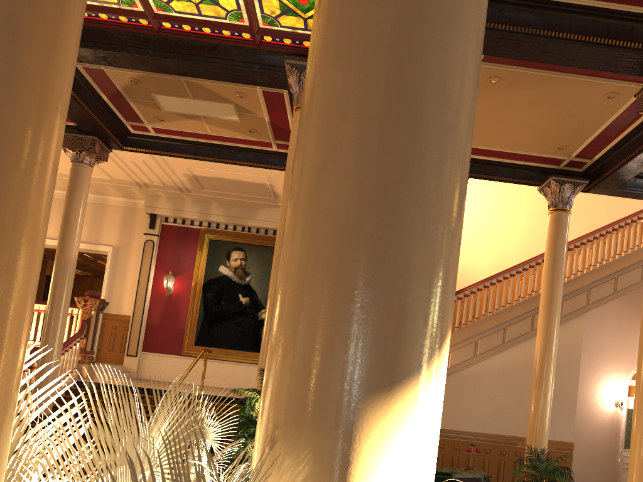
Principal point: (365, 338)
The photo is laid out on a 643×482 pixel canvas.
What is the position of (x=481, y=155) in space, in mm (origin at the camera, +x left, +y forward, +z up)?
(-1975, 9438, 3163)

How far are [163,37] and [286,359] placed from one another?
748cm

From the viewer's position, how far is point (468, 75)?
39.6 inches

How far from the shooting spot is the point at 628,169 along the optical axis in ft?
28.4

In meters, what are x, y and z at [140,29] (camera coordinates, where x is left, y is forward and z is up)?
(2.85, 6.81, 3.85)

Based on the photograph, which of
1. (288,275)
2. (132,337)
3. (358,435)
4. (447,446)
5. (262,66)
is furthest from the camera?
(132,337)

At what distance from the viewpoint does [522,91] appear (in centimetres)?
735

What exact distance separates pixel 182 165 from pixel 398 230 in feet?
40.0

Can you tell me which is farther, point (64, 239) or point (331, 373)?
point (64, 239)

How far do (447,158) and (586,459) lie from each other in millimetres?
15675

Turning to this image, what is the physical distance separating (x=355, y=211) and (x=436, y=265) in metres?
0.17

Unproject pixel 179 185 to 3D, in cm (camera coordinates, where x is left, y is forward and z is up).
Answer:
(454, 1323, 370)

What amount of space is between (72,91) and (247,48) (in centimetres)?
320

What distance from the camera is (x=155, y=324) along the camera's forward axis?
14.4 metres

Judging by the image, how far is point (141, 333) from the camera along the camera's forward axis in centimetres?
1431

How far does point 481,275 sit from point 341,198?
14.7 m

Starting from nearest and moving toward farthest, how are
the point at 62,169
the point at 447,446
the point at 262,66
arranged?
the point at 262,66 → the point at 447,446 → the point at 62,169

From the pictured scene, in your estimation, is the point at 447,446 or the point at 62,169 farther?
the point at 62,169

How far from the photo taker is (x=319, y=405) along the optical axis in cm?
90

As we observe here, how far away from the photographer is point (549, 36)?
18.9 ft

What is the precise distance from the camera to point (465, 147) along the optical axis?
1.02m

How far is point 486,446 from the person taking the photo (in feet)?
36.4

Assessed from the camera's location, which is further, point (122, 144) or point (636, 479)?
point (122, 144)
